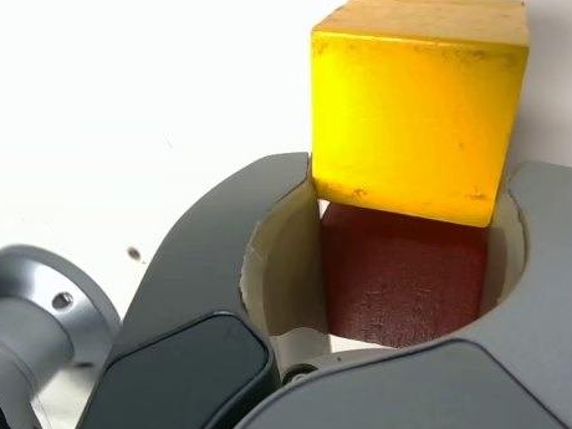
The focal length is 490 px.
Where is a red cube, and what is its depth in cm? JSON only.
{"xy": [403, 272], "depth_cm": 11.4}
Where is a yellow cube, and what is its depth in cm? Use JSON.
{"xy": [418, 105], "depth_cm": 9.4}
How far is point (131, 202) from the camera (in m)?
0.269
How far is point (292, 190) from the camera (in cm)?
10.2
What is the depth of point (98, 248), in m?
0.295
